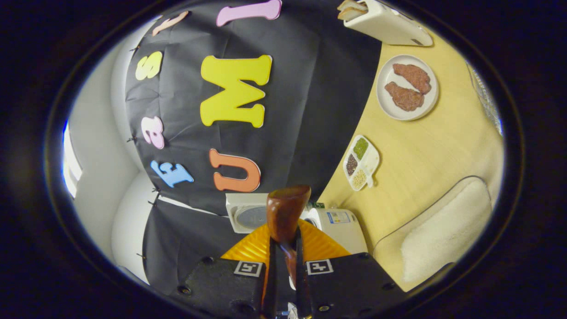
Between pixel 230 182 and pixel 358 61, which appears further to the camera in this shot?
pixel 230 182

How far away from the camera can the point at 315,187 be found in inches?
31.81

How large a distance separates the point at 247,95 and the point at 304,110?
24.3cm

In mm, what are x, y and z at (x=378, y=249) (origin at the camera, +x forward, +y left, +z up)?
(247, -248, -261)

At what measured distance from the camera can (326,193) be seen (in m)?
0.699

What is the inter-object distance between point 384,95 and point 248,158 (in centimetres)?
64.7

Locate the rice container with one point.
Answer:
[446,231]

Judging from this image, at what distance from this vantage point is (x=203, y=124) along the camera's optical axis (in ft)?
2.004

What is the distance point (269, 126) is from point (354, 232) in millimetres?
544

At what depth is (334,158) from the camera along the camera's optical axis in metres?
0.692

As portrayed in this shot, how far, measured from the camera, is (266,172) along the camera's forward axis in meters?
0.758

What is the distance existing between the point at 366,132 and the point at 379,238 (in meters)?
0.374

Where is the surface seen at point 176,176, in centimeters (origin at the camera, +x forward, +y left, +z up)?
(80.2, 73.4, -12.9)

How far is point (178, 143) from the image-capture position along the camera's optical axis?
0.668 meters

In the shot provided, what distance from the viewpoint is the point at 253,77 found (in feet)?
1.588

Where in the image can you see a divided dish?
(361, 163)

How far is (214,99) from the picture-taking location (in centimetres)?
54.1

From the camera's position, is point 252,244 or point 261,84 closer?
point 252,244

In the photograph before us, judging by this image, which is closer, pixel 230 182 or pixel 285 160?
pixel 285 160
